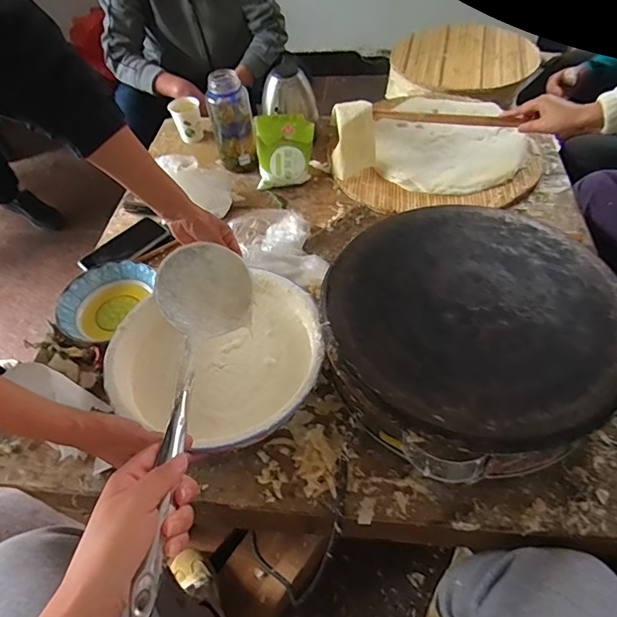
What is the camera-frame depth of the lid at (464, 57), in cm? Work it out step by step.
Edges: (390, 63), (539, 53)
Real size parallel to the image plane ≈ 40.7 cm
Size in the image = √((539 − 390)² + (63 − 53)²) = 149 px
Focal length ≈ 460 px
Distance from the camera = focal length × real size ÷ size in the image = 460 × 40.7 ÷ 149 = 125.7 cm
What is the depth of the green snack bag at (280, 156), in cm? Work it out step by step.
Edges: (284, 114), (284, 187)
Real size parallel to the image plane ≈ 14.8 cm
Size in the image = 187 − 114 = 73 px
Distance from the camera = focal length × real size ÷ size in the image = 460 × 14.8 ÷ 73 = 93.3 cm
